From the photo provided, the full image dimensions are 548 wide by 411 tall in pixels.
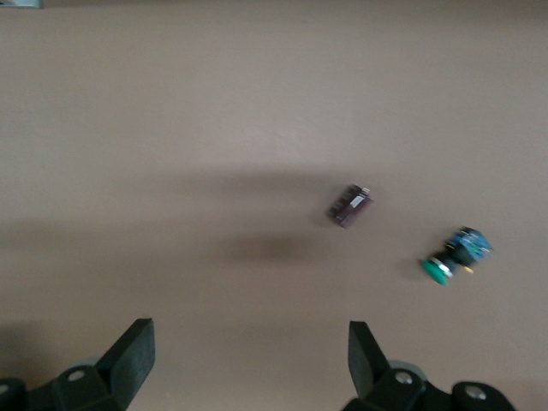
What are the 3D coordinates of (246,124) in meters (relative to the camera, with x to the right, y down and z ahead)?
(-0.038, -0.105, 0.422)

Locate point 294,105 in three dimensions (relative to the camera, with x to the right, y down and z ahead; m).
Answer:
(0.023, -0.127, 0.417)

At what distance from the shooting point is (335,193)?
43.3 cm

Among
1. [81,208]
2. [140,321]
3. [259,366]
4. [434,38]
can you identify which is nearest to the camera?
[140,321]

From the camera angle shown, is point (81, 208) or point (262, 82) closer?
point (262, 82)

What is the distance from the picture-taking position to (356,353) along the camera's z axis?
0.132 metres

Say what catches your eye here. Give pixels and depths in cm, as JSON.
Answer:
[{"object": "green-capped button", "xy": [453, 255], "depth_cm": 42.3}]

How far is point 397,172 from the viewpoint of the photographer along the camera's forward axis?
1.402 feet

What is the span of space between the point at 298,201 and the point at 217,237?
118 millimetres

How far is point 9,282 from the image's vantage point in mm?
465

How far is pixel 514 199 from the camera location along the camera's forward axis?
0.429m

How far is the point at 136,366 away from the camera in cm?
13.1

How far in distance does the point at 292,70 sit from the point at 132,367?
1.226 feet

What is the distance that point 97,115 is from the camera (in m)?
0.425

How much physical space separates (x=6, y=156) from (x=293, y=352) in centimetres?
47.3

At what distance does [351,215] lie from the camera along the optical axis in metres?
0.415

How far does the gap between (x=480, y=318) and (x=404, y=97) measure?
1.054ft

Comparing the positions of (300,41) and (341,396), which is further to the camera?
(341,396)
